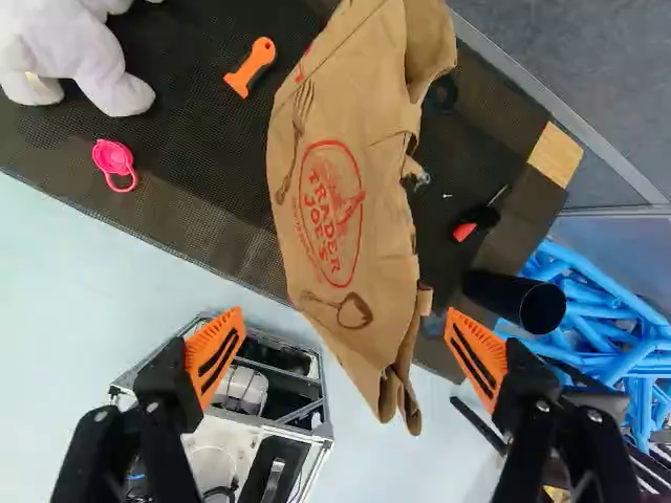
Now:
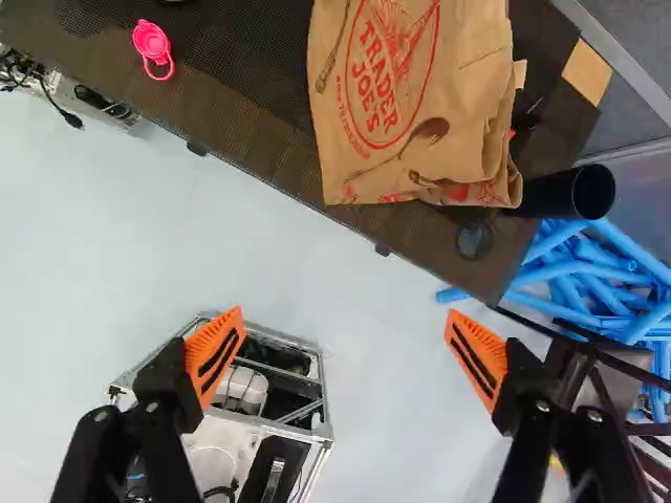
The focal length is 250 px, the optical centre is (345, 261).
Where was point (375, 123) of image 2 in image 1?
[325, 255]
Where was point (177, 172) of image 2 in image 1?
hidden
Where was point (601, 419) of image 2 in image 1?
on the gripper
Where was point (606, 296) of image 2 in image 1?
[589, 332]
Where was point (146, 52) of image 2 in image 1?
[107, 167]
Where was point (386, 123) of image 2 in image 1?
[332, 263]
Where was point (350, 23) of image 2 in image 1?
[300, 160]
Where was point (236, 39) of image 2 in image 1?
[198, 147]
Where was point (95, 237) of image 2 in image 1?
[82, 282]
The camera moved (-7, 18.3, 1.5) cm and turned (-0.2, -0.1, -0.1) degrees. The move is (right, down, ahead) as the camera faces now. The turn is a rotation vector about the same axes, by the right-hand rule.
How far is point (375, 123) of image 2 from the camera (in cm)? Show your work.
In image 1: (325, 255)
Lens distortion: small
Corrected for the turn = (325, 255) rotated by (0.2, 0.1, 0.1) degrees = (325, 254)
Shift in y = 254 - 123 = 131 px
Pixels from centre = 254 - 261 = -7 px
Depth = (focal length * move down - pixels from centre * move ahead) / shift = (250 * 18.3 - (-7) * 1.5) / 131 = (4575 - (-10.5)) / 131 = 4585.5 / 131 = 35.0 cm
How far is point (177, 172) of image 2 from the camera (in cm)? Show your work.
In image 1: hidden, so can't triangulate
Depth by eye ≈ 101.1 cm
